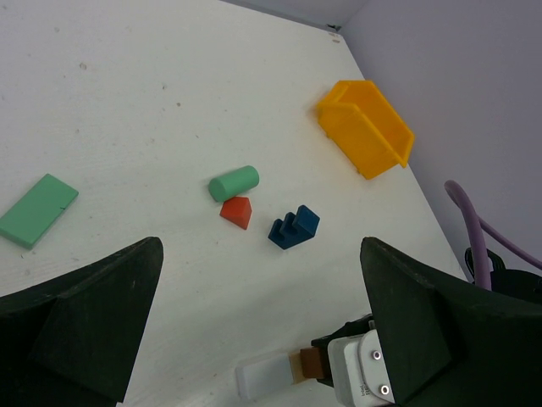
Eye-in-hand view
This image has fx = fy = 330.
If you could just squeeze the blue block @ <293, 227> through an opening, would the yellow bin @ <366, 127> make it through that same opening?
No.

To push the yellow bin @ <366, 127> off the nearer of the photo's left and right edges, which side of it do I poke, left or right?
Left.

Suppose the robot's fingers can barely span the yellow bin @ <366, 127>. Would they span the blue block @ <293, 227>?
Yes.

